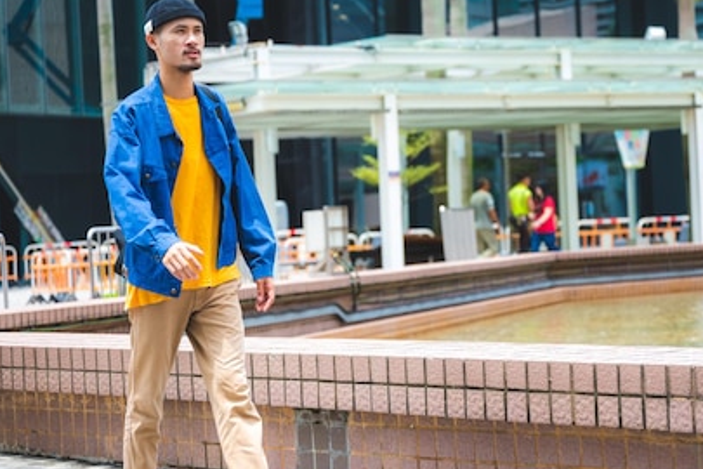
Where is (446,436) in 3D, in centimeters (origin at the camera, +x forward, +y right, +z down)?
(679, 38, 80)

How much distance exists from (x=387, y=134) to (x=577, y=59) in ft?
23.1

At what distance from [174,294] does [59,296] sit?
53.4 ft

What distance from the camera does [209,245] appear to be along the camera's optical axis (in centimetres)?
625

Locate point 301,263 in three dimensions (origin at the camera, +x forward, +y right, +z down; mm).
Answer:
(25081, -734, 418)

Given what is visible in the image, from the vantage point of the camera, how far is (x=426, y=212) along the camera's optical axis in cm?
4571

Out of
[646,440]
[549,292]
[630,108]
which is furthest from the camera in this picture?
[630,108]

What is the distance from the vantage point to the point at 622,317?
1893cm

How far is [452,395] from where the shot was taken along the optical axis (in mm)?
6608

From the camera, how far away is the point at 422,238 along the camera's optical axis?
28118 mm

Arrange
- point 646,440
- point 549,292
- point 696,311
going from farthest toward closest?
point 549,292
point 696,311
point 646,440

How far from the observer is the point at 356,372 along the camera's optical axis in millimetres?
6963

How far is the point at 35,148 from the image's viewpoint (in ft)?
127

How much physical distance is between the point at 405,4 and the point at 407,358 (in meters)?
39.7

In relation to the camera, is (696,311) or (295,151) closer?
(696,311)

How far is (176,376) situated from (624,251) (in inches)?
657

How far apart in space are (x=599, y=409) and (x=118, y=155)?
194cm

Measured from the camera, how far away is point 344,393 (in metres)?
7.01

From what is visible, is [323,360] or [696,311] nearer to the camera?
[323,360]

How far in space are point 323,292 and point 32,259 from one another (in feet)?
27.7

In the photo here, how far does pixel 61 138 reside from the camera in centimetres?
3925

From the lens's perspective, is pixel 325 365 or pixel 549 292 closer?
pixel 325 365

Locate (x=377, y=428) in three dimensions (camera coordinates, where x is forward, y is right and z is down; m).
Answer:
(7.03, 0.11, 0.79)
